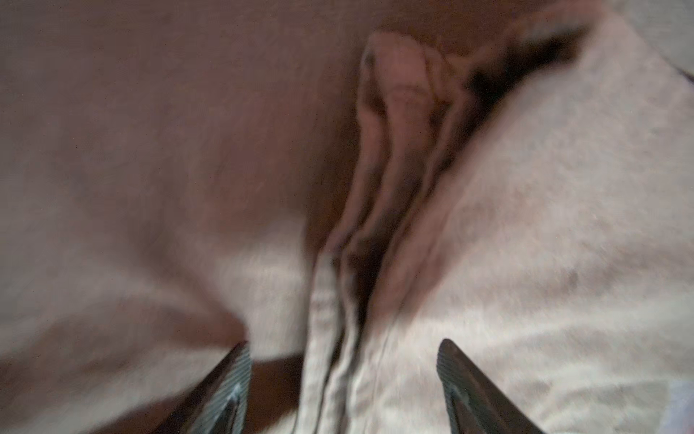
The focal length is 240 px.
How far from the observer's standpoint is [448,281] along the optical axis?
0.331 feet

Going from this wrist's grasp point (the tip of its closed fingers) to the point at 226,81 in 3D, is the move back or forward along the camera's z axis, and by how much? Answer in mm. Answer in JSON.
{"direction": "back", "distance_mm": 26}

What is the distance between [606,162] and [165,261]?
0.518ft

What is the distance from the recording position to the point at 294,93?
73mm

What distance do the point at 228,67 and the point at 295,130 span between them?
23 mm

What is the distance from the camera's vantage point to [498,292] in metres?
0.107

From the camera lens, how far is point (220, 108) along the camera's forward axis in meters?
0.071

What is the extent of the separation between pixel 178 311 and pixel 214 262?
24mm

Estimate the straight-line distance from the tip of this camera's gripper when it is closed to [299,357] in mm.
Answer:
22

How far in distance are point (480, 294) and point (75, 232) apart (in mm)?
148

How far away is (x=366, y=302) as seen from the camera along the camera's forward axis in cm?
9.4

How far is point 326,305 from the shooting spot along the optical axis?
95 millimetres

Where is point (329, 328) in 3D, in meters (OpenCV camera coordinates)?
(-0.006, 0.042, 0.097)

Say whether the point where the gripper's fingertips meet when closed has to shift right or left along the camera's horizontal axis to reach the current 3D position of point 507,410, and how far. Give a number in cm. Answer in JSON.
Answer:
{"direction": "right", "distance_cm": 4.2}

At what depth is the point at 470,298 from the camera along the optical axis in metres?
0.106

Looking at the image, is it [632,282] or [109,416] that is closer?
[109,416]

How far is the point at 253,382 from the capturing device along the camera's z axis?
4.01 inches

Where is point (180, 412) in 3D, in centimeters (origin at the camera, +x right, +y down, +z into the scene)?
(-4.2, 4.8, 6.3)

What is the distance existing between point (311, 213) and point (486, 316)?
0.299ft

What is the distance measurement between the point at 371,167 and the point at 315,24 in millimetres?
42

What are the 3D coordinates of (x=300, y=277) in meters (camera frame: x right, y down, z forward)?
(-0.017, 0.022, 0.094)

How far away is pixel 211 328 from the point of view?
93 millimetres

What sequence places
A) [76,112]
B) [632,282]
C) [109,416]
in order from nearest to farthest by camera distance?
1. [76,112]
2. [109,416]
3. [632,282]

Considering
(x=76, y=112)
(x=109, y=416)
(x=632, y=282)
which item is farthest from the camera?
(x=632, y=282)

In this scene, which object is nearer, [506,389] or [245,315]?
[245,315]

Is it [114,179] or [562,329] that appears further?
[562,329]

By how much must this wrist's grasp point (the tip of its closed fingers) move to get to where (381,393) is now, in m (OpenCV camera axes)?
(0.018, 0.026, 0.018)
